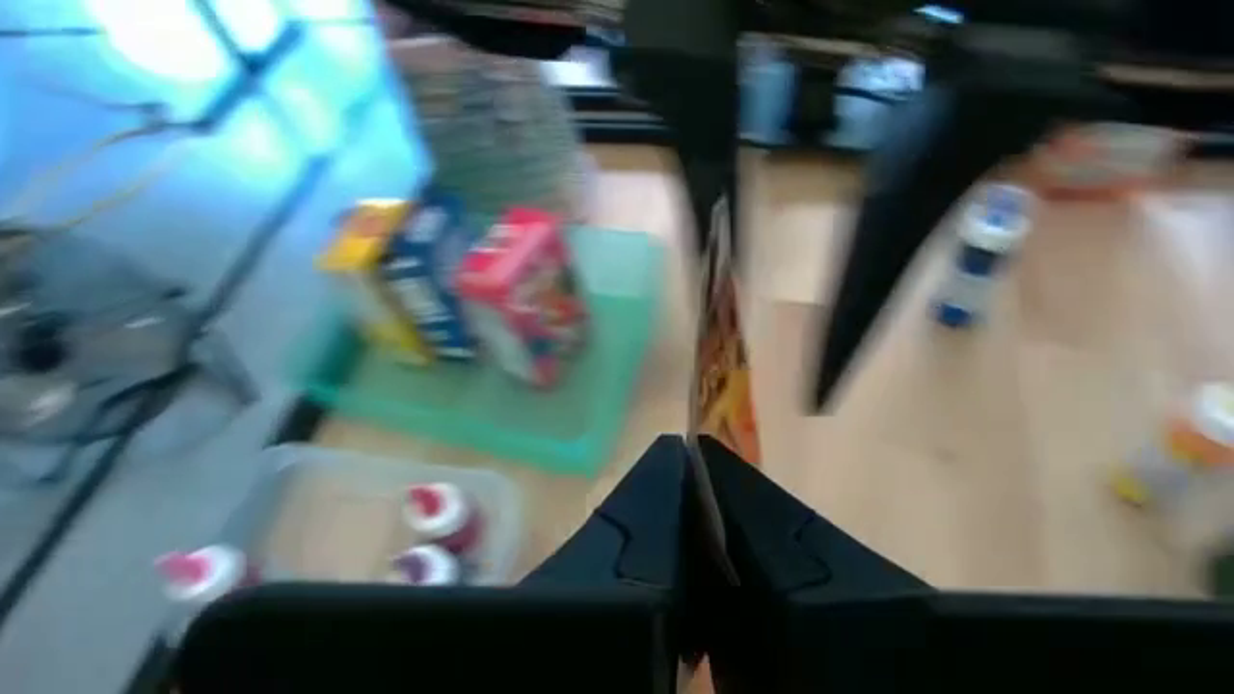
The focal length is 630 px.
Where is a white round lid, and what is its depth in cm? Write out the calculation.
Location: (434, 502)
Endpoints: (403, 509), (469, 509)
Size in pixels = 469 − 403 = 66 px
Actual size ≈ 3.5 cm
Depth = focal length × actual size / size in pixels = 630 × 3.5 / 66 = 33.4 cm
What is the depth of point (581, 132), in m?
0.660
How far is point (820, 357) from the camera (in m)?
0.140
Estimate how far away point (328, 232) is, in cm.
197.7
